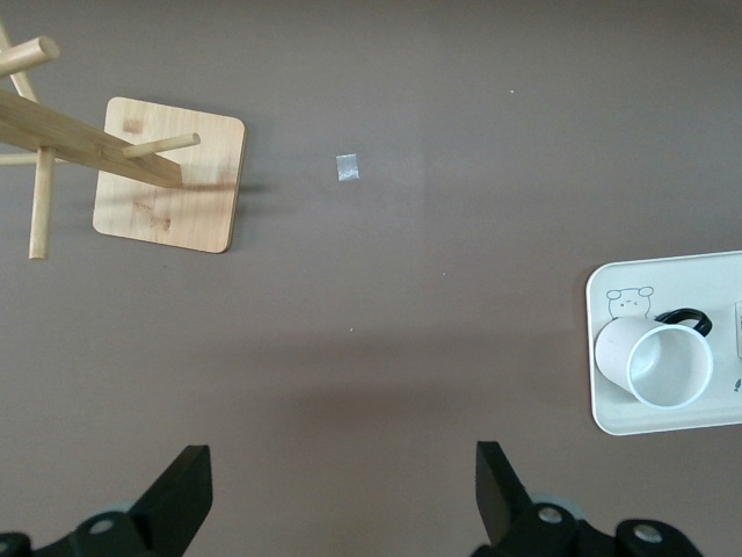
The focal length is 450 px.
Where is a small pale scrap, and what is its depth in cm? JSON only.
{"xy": [346, 161], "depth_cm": 53.3}
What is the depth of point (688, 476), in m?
0.578
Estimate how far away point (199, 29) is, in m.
0.516
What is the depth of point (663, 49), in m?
0.530
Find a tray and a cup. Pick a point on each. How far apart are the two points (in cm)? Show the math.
Tray: pixel (650, 287), depth: about 55.4 cm
Cup: pixel (657, 360), depth: about 55.5 cm
Offset across the image: about 9.2 cm
Depth offset = 55.5 - 55.4 = 0.1 cm
Distance = sqrt(offset across the image^2 + depth offset^2) = sqrt(9.2^2 + 0.1^2) = 9.2 cm
